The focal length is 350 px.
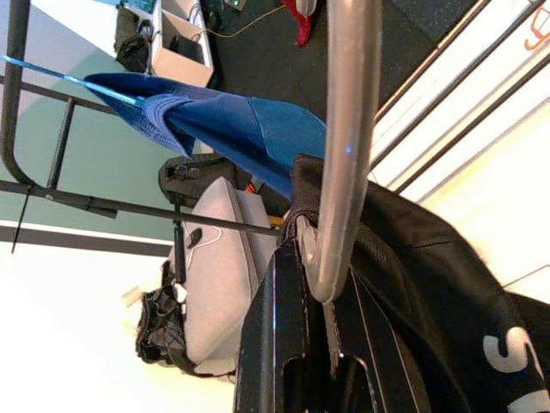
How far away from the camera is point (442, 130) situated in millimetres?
889

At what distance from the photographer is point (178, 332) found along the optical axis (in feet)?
3.736

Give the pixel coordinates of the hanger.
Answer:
[344, 146]

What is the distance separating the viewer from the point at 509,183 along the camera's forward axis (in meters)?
0.746

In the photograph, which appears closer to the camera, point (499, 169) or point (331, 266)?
point (331, 266)

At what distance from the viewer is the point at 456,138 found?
810 millimetres

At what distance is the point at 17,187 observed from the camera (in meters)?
0.592

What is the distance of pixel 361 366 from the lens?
64 millimetres

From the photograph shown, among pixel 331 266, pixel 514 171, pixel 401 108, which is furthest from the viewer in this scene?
pixel 401 108

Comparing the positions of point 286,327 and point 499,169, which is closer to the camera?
point 286,327

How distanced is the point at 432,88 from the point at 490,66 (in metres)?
0.142

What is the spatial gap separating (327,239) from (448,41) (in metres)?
1.055

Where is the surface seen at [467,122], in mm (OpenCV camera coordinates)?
(463, -192, 841)

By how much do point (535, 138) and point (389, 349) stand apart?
33.40 inches

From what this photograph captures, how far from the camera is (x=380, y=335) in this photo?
0.068 m

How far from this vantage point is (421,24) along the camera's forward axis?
0.999 m

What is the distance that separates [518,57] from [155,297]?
4.023ft

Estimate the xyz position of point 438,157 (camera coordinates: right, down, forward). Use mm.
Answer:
(392, -109, 841)
